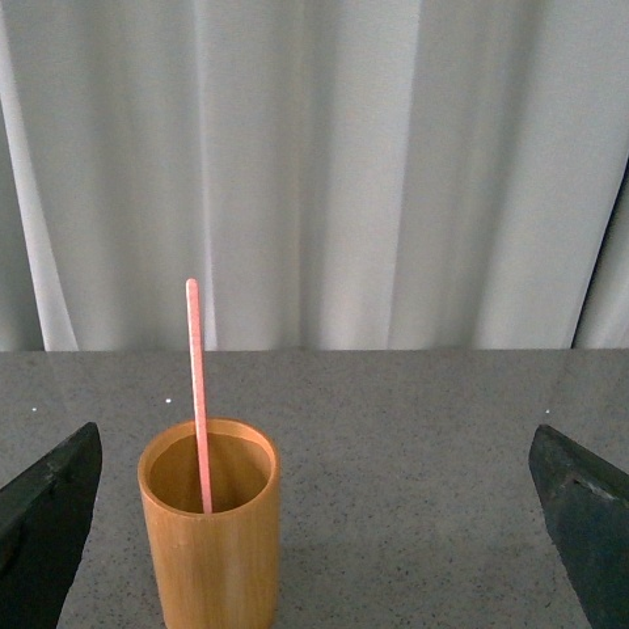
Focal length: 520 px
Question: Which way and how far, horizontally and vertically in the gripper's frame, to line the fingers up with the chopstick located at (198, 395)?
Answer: It's 4.8 centimeters left and 13.3 centimeters down in the gripper's frame.

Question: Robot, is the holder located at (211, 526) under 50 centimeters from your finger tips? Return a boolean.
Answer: True

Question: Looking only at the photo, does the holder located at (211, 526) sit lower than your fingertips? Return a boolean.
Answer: True.

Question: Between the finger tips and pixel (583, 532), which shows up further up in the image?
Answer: In the image, the finger tips appear further up.

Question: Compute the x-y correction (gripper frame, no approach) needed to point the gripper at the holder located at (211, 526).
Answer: The alignment correction needed for the holder located at (211, 526) in the tool frame is 3.5 centimeters left and 15.8 centimeters down.

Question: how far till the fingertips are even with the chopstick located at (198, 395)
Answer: 18.3 centimeters or so.

